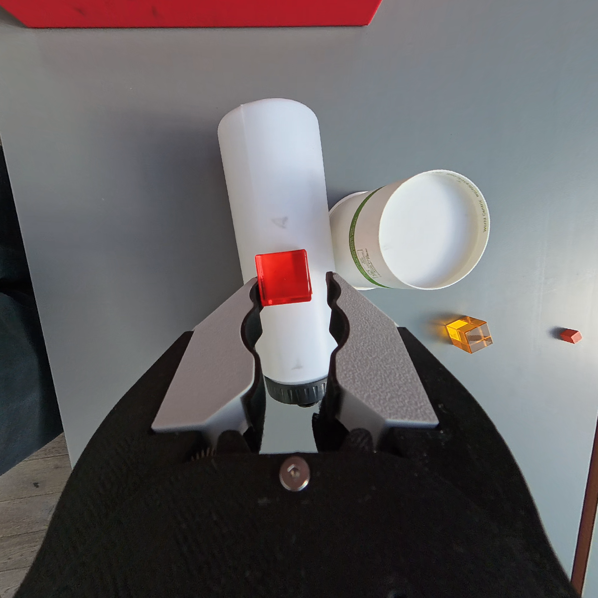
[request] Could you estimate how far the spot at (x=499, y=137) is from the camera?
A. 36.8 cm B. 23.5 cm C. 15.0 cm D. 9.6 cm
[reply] B. 23.5 cm
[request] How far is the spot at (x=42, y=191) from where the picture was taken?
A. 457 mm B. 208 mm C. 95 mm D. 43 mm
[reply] B. 208 mm
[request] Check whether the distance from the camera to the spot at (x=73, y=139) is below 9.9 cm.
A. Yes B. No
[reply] B. No
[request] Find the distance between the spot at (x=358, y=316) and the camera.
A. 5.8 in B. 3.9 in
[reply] B. 3.9 in
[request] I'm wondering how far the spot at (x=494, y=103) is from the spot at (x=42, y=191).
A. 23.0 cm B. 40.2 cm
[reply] B. 40.2 cm
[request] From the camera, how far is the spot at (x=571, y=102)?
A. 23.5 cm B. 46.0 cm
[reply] A. 23.5 cm
